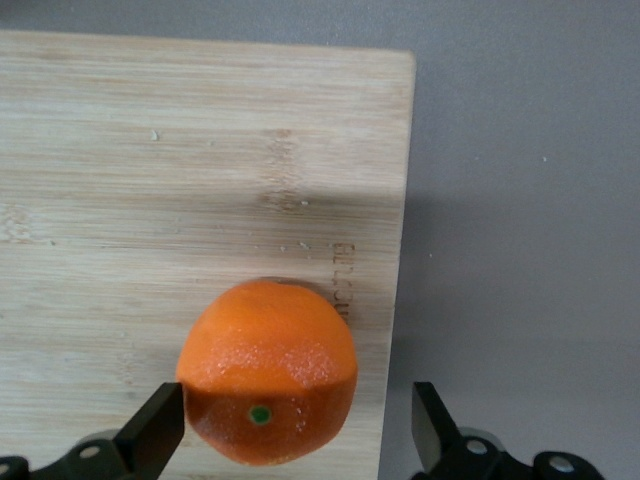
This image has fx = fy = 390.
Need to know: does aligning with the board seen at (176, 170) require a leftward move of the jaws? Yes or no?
Yes.

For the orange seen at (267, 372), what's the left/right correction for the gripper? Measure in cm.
Roughly 0.9 cm left.

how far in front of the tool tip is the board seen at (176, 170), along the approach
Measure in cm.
Something like 1.4 cm.

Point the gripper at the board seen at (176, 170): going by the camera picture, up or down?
In the picture, up.

